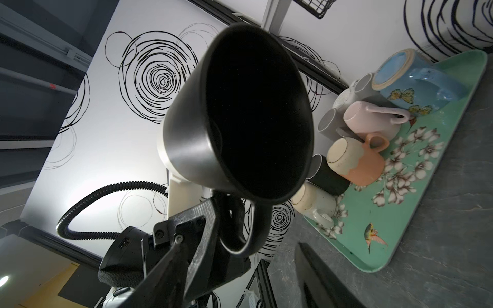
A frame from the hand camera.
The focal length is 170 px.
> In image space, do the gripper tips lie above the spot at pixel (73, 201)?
no
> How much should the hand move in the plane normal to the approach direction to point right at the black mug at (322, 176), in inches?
right: 8.9 inches, then down: 7.0 inches
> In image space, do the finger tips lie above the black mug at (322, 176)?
no
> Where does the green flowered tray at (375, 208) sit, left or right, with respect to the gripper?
right
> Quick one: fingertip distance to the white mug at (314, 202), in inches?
17.0 inches
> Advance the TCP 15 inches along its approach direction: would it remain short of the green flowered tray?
no
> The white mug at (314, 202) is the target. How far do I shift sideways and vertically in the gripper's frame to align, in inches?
right: 8.0 inches, then down: 9.3 inches
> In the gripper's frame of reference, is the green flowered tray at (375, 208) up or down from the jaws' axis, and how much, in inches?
down: 7.0 inches
